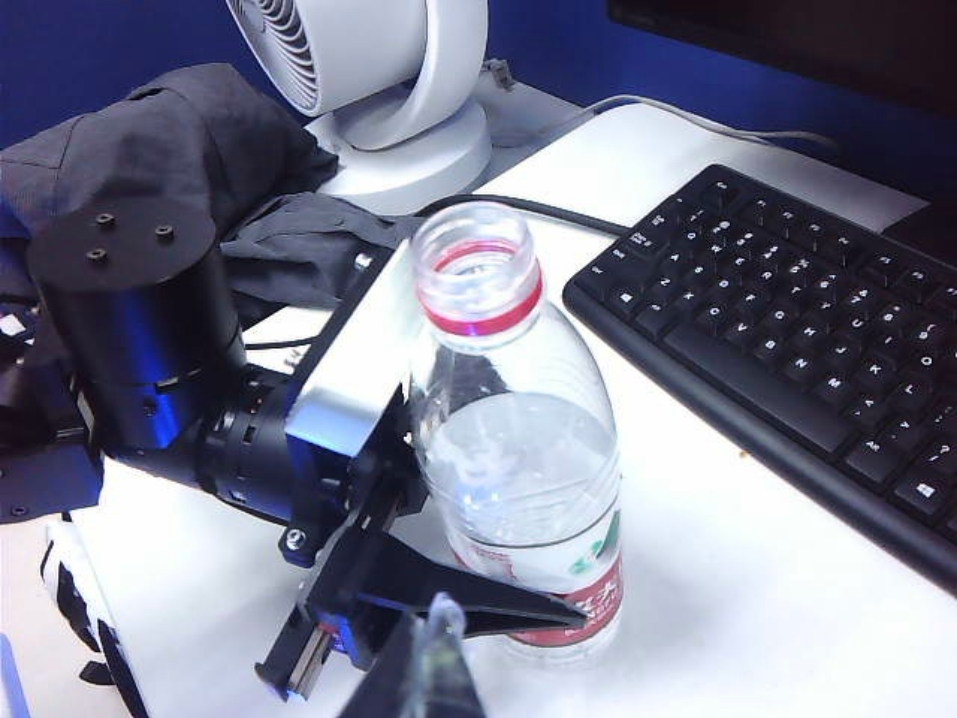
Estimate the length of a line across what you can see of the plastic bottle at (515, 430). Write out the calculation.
True size ≈ 5.6 cm
Edge pixels: (417, 445), (612, 417)
Apparent size = √((612 − 417)² + (445 − 417)²) = 197 px
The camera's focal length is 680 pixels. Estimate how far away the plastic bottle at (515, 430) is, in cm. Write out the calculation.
Depth = focal length × true size / apparent size = 680 × 5.6 / 197 = 19.3 cm
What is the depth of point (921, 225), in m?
0.43
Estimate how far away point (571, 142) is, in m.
0.58
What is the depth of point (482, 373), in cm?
17.3
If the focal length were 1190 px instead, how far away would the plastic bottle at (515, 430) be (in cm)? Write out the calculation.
Depth = focal length × true size / apparent size = 1190 × 5.6 / 197 = 33.8 cm
